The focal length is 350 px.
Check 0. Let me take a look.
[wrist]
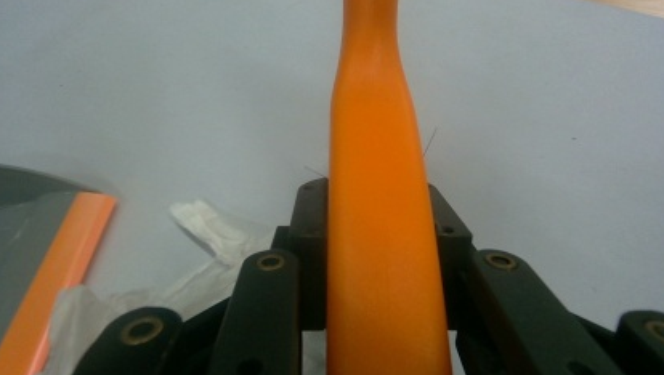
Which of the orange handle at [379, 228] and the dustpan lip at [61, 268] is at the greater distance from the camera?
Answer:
dustpan lip
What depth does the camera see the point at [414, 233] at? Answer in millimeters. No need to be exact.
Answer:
75
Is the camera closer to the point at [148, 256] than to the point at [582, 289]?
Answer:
nope
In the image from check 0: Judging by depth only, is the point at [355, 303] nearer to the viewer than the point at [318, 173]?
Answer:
yep
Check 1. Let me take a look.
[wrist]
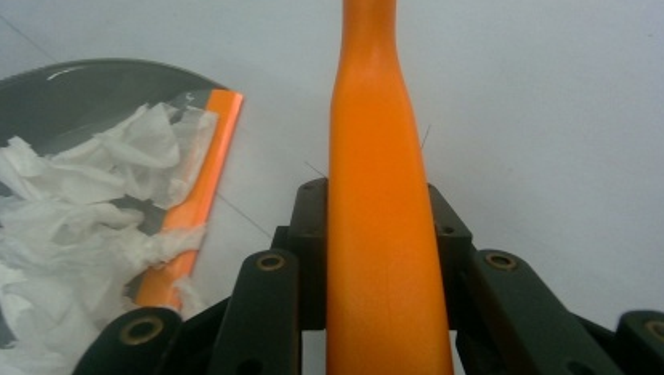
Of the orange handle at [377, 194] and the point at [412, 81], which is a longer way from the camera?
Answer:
point at [412, 81]
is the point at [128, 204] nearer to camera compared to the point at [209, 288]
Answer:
nope
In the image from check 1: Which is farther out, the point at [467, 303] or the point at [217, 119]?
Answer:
point at [217, 119]
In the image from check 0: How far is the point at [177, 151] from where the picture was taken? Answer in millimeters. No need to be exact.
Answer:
183
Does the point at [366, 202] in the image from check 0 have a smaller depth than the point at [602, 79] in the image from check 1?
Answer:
yep
